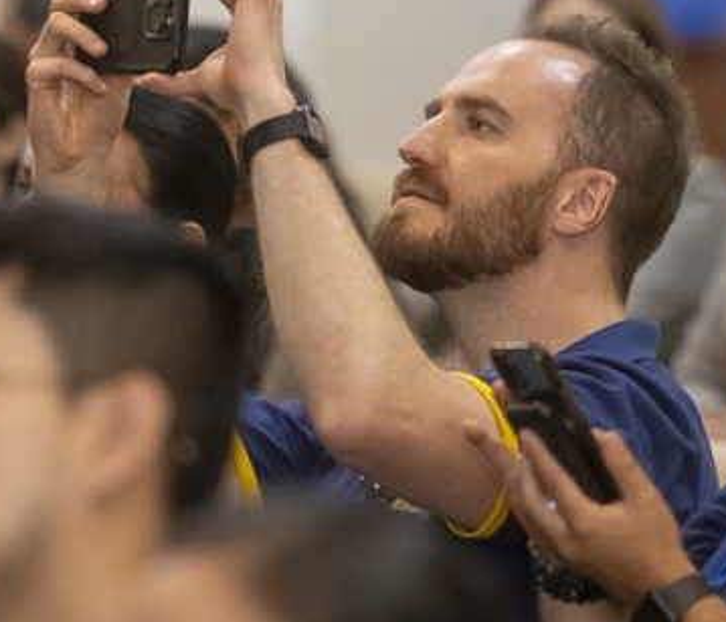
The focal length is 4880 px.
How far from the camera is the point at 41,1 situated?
363 inches

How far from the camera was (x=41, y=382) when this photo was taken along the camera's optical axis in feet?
9.58

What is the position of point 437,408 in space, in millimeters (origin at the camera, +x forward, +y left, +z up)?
(3922, -60, -79)

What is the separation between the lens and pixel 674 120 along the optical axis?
466cm

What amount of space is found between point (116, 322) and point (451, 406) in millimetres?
989

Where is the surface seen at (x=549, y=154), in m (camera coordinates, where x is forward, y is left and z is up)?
(4.44, -0.17, 0.14)

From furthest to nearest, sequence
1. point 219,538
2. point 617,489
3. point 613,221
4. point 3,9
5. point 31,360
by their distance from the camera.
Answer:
point 3,9
point 613,221
point 617,489
point 31,360
point 219,538

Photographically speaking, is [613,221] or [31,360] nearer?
[31,360]

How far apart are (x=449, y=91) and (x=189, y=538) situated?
2081mm

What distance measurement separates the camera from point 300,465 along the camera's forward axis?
4.68m

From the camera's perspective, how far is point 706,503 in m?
4.12

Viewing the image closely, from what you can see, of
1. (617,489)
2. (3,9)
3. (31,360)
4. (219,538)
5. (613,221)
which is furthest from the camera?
(3,9)

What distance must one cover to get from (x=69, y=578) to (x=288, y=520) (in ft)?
1.48

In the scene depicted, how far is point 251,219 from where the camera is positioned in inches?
205

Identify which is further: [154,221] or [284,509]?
[154,221]

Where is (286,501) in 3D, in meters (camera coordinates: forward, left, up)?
(2.55, 0.04, -0.10)

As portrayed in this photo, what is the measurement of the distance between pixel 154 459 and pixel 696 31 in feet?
25.1

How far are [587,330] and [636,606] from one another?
2.86 feet

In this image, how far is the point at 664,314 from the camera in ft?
24.0

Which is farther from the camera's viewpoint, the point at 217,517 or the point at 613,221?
the point at 613,221

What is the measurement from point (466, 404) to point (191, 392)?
946 millimetres

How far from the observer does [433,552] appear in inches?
99.6

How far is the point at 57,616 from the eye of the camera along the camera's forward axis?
291 cm
